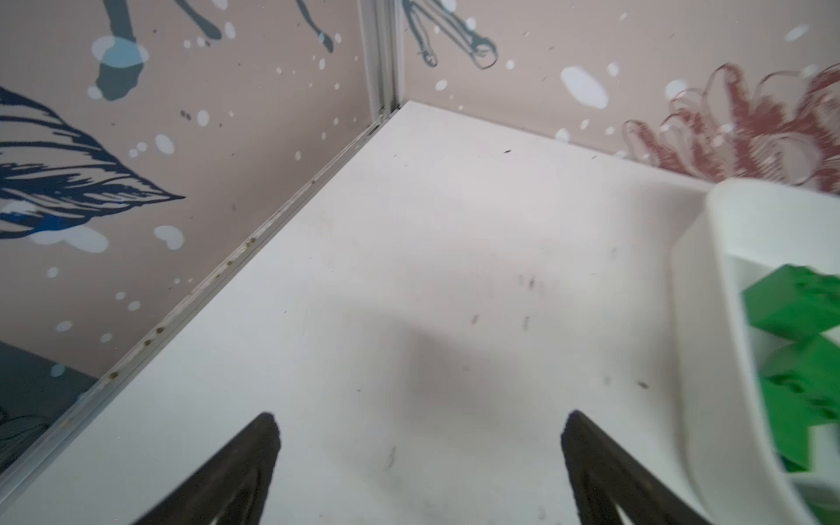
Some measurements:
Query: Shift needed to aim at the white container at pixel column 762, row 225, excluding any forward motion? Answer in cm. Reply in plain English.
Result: 28.3 centimetres to the right and 0.1 centimetres up to line up with the white container at pixel column 762, row 225.
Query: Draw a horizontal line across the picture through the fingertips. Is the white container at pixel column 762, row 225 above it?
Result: Yes.
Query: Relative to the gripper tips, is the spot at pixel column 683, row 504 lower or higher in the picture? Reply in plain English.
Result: In the picture, the spot at pixel column 683, row 504 appears lower than the gripper tips.
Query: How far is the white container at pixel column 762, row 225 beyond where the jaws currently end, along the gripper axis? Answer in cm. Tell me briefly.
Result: Still 16.0 centimetres.
